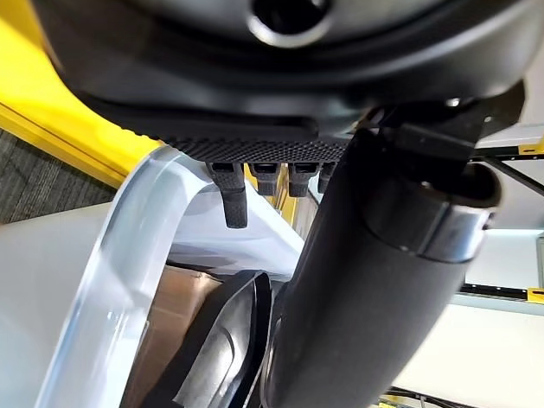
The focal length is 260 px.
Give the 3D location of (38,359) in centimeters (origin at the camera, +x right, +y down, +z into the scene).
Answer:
(-12.5, 8.3, 14.1)

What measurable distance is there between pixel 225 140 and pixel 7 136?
59.7 cm

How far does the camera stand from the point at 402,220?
5.1cm

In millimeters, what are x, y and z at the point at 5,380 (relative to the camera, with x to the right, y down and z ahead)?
(-150, 99, 146)

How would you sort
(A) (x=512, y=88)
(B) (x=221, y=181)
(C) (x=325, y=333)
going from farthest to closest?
(B) (x=221, y=181)
(C) (x=325, y=333)
(A) (x=512, y=88)

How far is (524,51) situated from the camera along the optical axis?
40mm

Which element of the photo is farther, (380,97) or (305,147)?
(305,147)

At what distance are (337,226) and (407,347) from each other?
0.04m

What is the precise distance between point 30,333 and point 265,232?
0.16 meters

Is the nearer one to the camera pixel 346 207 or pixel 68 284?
pixel 346 207

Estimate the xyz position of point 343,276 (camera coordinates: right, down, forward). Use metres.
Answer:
(0.017, 0.018, 0.062)

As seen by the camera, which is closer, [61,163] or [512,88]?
[512,88]

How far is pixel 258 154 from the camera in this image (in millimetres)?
84

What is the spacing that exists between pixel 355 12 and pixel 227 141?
4.3 centimetres

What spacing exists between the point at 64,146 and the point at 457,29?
19.23 inches

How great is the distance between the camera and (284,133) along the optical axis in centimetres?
6.1

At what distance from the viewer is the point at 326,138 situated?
0.07 metres

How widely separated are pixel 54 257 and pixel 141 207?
7.8 cm

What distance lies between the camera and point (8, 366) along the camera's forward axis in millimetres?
147

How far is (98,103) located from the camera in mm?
61

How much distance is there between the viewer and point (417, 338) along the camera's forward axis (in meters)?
0.07

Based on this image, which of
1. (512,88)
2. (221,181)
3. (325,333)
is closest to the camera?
(512,88)

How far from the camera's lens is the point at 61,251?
164mm
